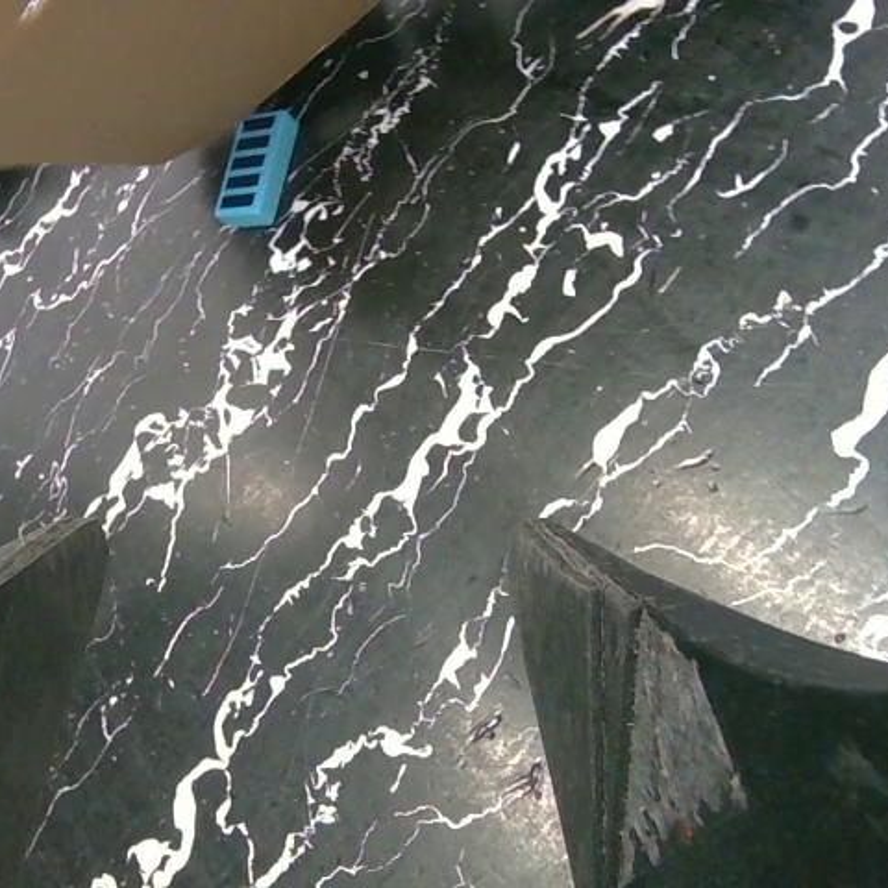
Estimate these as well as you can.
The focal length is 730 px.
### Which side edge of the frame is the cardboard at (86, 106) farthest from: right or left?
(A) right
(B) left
A

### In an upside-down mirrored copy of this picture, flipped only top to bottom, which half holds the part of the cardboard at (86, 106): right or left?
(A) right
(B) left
B

